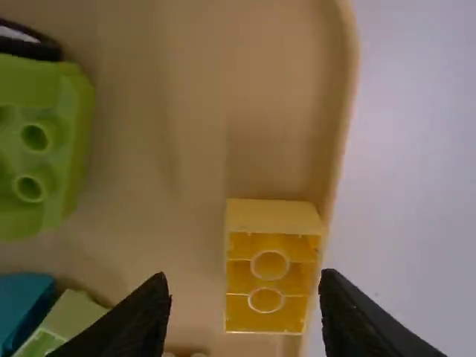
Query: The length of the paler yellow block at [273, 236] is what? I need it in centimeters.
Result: 5.0 centimeters
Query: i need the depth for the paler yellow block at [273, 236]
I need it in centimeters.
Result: 9.5 centimeters
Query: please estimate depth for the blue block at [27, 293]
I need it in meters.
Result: 0.120 meters
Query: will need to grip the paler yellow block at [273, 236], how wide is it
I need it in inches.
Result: 1.2 inches
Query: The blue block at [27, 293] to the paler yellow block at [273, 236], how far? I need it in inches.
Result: 4.2 inches
